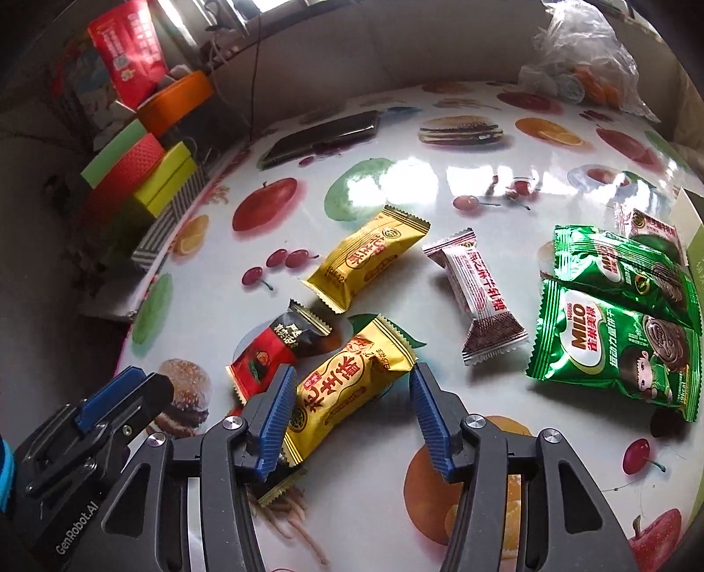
Q: Is the point at (387, 310) less than 25 cm from the camera?
A: yes
Q: What is the distance between the camera and the point at (453, 432)? Reply in plain English.
A: The photo places the point at (453, 432) at a depth of 7.1 cm.
Q: Measure how far the point at (372, 188) and the point at (470, 232) are from each other. Reply in plain English.
A: The distance of the point at (372, 188) from the point at (470, 232) is about 10.3 cm.
